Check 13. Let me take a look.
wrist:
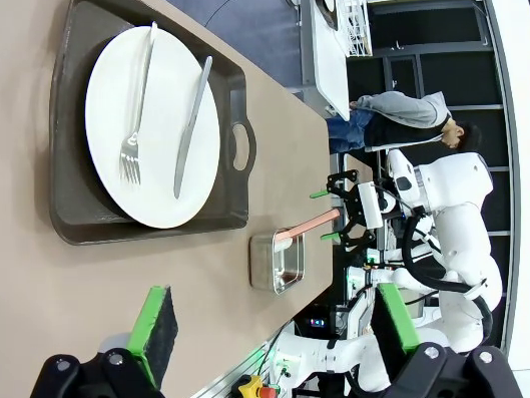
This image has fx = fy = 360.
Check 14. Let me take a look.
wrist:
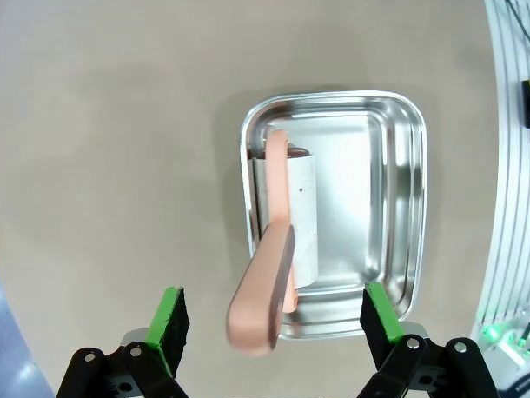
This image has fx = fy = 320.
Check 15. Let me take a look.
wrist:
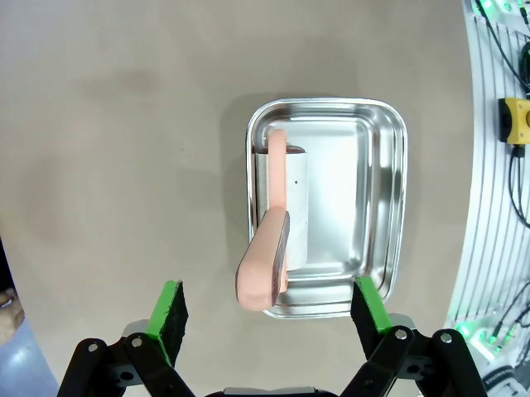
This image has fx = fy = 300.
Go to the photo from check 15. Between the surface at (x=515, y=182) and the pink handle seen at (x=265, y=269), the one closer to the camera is the pink handle seen at (x=265, y=269).
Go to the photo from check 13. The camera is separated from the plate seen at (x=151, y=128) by 1.4 ft.
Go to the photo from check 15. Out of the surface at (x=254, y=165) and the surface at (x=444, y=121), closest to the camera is the surface at (x=254, y=165).
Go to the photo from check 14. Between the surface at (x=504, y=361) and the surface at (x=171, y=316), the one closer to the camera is the surface at (x=171, y=316).
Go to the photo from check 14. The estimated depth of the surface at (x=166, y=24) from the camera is 0.8 ft.
